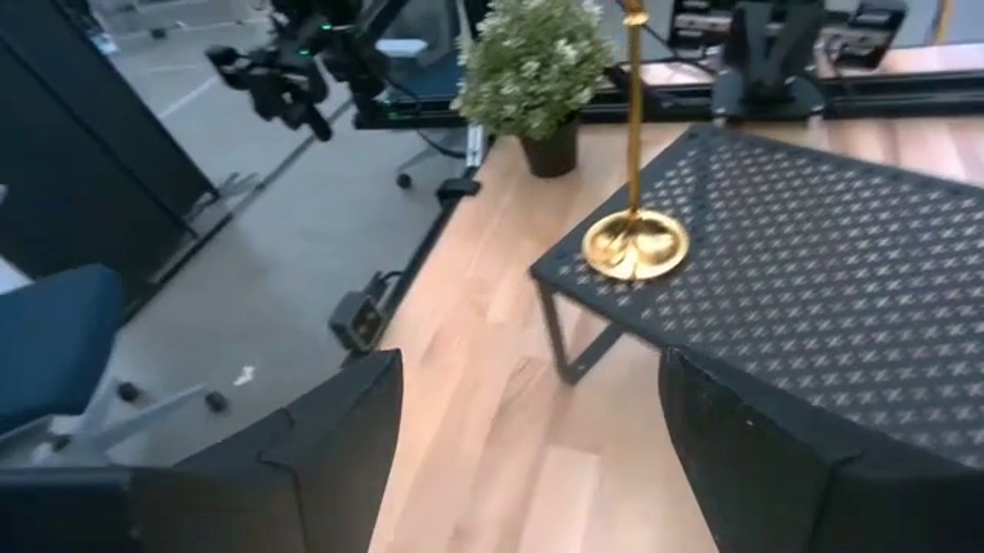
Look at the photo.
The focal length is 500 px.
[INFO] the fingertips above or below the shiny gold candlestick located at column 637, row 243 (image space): Below
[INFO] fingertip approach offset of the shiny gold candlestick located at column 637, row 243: 22 centimeters
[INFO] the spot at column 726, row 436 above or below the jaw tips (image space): Below
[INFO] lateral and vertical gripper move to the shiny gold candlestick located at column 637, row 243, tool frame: Right 9 centimeters and down 4 centimeters
